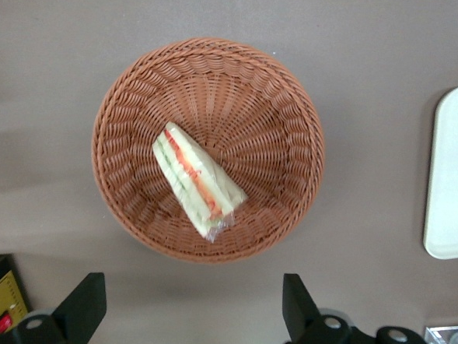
- Please say distance from gripper finger tip until the sandwich seen at <197, 180>. [mm] Tell me briefly.
- approx 190 mm
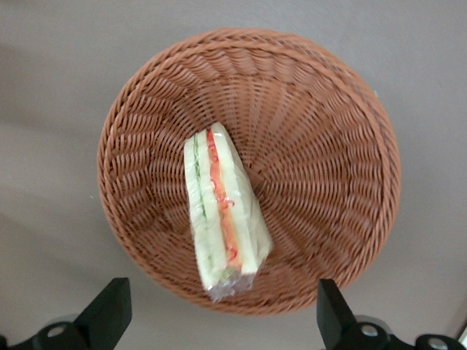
- Please say distance from gripper finger tip until the sandwich seen at <222, 214>. [mm] Tell me briefly.
- approx 111 mm
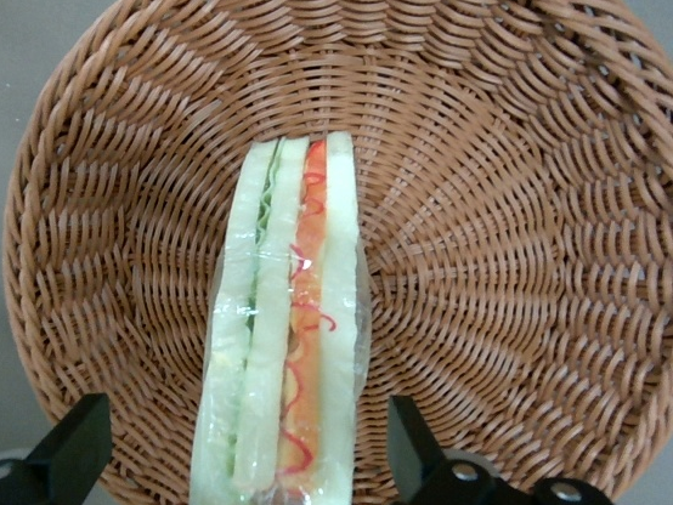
- Please say distance from gripper finger tip until the basket weave seen at <503, 257>. [mm] Tell me briefly.
- approx 136 mm
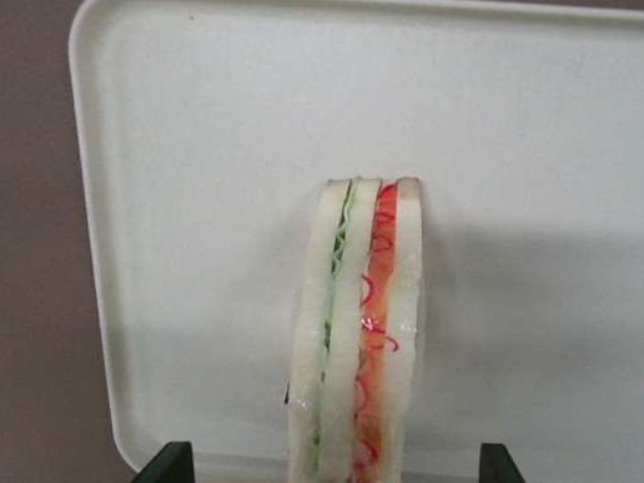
- Please say distance from gripper finger tip until the sandwich. [mm] Tell me briefly.
- approx 39 mm
